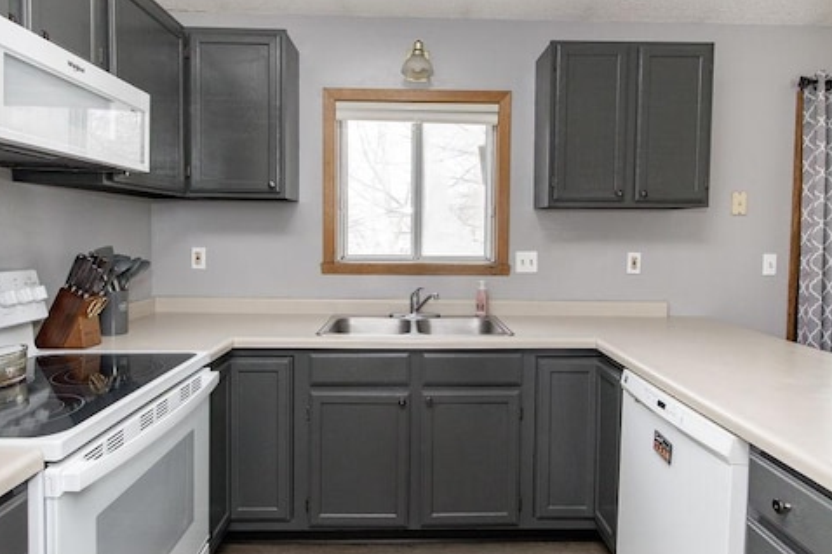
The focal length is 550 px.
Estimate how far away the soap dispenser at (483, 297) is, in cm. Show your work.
Endpoints: (482, 279), (482, 316)
Actual size ~ 18.7 cm
Size in pixels = 316 - 279 = 37 px
Distance = focal length * actual size / size in pixels = 550 * 18.7 / 37 = 278.0 cm
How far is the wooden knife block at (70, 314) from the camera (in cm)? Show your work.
Endpoints: (35, 337), (101, 337)
Actual size ~ 23.4 cm
Size in pixels = 101 - 35 = 66 px
Distance = focal length * actual size / size in pixels = 550 * 23.4 / 66 = 195.0 cm
